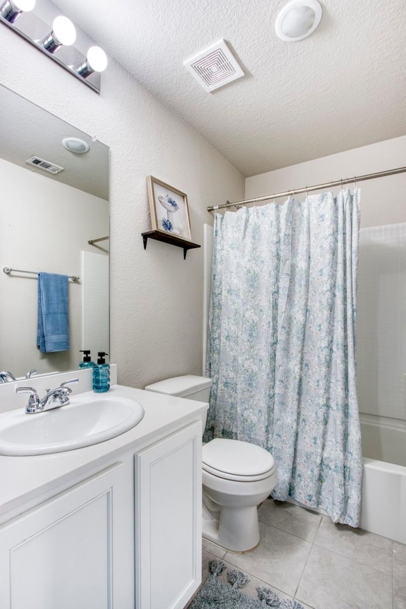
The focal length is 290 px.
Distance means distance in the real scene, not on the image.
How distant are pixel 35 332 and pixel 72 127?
0.91 m

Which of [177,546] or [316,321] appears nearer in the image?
[177,546]

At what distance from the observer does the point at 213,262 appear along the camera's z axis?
2199mm

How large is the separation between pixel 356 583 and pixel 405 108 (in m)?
2.56

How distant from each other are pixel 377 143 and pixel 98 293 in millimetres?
2286

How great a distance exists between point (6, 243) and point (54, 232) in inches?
7.7

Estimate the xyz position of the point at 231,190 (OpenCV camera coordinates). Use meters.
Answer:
(0.25, -0.99, 2.57)

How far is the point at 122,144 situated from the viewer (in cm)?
154

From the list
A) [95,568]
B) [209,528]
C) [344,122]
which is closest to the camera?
[95,568]

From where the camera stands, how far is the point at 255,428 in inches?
74.5

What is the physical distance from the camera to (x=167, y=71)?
5.16ft

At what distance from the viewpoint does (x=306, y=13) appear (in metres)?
1.26

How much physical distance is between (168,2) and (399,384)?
101 inches

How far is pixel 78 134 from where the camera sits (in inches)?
52.4

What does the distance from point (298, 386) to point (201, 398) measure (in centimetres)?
59

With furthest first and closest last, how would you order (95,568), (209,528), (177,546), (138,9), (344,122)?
(344,122) → (209,528) → (138,9) → (177,546) → (95,568)

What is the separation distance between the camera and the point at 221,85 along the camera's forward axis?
1.65 m

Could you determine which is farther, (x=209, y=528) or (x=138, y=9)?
(x=209, y=528)

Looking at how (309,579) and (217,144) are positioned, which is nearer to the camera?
(309,579)

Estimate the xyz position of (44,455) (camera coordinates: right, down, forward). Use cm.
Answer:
(-39, 37, 73)

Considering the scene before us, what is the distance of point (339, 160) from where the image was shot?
236 cm

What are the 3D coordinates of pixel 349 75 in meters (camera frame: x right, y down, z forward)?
(0.79, -1.23, 1.59)

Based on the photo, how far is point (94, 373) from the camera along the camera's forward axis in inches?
51.7
